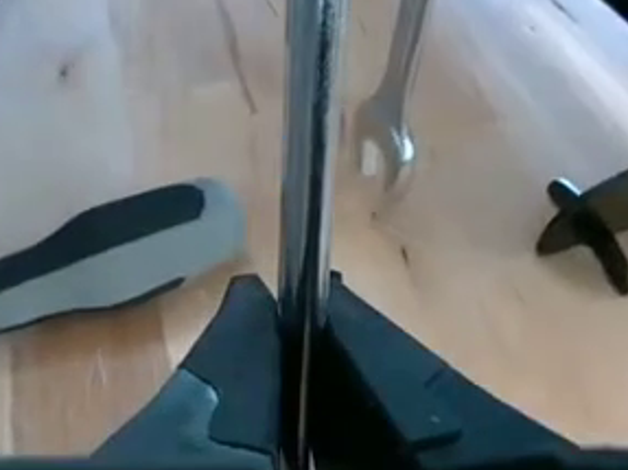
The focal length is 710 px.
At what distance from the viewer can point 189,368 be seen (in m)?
0.075

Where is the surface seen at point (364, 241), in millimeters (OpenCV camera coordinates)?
(14, 2, 217)

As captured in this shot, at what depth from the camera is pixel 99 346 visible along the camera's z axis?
0.635ft

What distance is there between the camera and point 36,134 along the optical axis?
0.240 meters

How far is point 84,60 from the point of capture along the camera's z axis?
0.866 feet

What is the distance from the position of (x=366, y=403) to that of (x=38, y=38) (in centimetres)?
25.2

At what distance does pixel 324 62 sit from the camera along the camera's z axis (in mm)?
77

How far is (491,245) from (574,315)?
29 mm

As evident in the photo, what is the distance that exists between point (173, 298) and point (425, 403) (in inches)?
5.64

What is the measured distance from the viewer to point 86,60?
26.4 cm

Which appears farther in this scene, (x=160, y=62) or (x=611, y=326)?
(x=160, y=62)

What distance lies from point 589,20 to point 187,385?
259 mm

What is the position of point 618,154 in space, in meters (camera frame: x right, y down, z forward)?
(0.096, -0.027, 0.240)

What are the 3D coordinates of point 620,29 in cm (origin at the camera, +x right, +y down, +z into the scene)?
(11.4, -7.8, 27.8)

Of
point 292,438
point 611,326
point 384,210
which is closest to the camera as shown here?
point 292,438

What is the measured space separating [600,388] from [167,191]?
0.402ft

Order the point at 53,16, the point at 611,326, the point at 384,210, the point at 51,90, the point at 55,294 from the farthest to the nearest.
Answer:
the point at 53,16, the point at 51,90, the point at 384,210, the point at 611,326, the point at 55,294

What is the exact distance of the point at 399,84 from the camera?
7.25 inches

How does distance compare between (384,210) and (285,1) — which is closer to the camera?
(384,210)

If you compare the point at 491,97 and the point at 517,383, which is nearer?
the point at 517,383

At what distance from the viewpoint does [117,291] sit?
0.605 feet

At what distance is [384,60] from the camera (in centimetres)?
26.6

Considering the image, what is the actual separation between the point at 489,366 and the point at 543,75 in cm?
11.9
